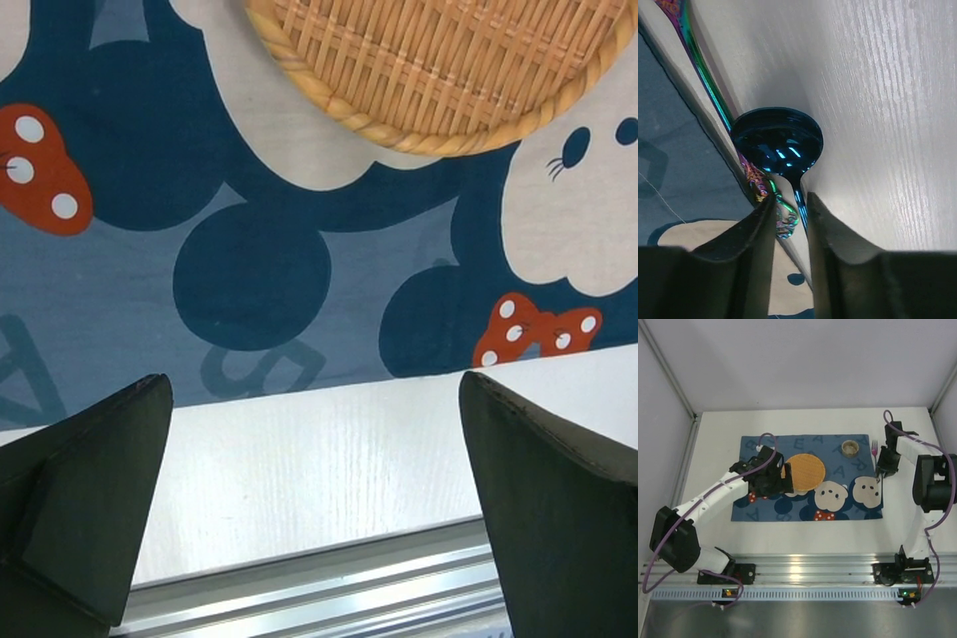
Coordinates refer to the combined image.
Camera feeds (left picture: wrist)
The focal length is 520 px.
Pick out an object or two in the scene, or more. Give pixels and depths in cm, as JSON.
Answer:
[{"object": "plate", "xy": [437, 66], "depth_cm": 20.9}]

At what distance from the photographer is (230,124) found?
0.207 m

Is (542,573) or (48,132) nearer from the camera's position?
(542,573)

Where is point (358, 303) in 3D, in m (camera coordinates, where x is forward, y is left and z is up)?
(0.257, -0.019, 0.008)

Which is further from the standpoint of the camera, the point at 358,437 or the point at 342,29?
the point at 358,437

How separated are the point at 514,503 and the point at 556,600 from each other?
21 mm

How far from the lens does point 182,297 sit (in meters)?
0.232

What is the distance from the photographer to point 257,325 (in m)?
0.248

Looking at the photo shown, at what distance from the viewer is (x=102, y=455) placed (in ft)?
0.334

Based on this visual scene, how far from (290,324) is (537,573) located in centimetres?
17.0

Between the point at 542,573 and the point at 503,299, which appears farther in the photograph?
the point at 503,299

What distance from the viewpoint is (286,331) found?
0.253 metres

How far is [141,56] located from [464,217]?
0.516ft

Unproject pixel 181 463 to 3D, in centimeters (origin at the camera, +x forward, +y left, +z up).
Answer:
(27.2, 7.3, -7.6)

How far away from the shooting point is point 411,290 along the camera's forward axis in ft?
0.859

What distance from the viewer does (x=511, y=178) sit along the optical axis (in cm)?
25.0

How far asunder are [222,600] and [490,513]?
26.1 centimetres

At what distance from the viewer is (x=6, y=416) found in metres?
0.233
